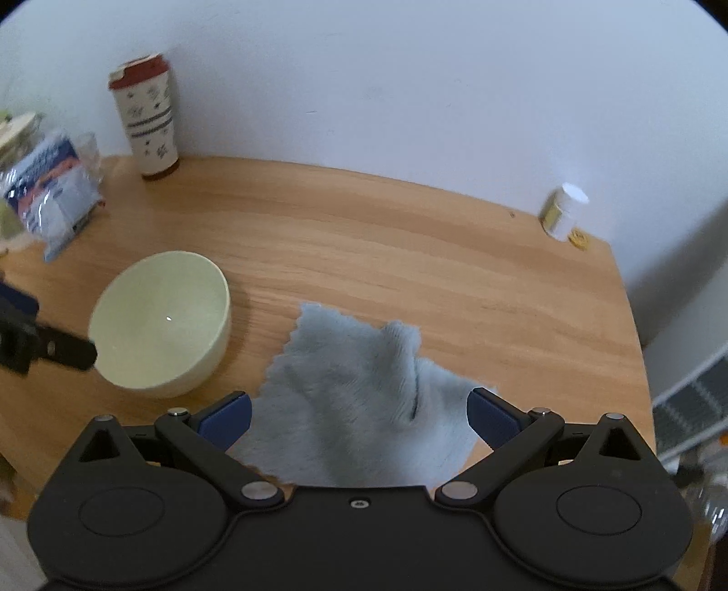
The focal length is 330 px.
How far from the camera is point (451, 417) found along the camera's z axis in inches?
8.66

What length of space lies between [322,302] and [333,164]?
0.227 meters

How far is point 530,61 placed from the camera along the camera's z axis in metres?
0.250

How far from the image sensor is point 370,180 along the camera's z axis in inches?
16.45

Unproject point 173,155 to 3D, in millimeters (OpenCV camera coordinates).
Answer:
(-263, -233, 410)

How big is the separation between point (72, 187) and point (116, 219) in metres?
0.087

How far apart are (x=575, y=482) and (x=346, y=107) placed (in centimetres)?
41.9

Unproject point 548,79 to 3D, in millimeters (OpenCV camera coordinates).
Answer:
(210, -255, 259)

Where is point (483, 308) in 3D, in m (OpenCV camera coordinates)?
(0.122, -0.007, 0.309)

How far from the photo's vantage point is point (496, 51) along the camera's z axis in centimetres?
25.5

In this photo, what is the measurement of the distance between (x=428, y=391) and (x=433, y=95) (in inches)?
12.44

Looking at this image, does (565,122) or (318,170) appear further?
(318,170)

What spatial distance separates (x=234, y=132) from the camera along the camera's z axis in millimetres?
411

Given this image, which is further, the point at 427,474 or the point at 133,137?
the point at 133,137

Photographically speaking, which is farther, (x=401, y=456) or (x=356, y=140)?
(x=356, y=140)

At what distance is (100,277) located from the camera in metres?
0.304

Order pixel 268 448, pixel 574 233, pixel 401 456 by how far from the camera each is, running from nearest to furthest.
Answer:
pixel 401 456, pixel 268 448, pixel 574 233

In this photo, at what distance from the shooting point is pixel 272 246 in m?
0.339

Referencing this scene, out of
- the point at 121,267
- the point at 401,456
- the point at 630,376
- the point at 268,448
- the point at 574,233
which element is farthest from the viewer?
the point at 574,233

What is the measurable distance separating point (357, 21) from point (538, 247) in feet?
1.102

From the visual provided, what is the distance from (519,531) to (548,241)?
42.2cm

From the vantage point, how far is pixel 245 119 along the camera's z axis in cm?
39.1

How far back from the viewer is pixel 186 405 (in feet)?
0.772
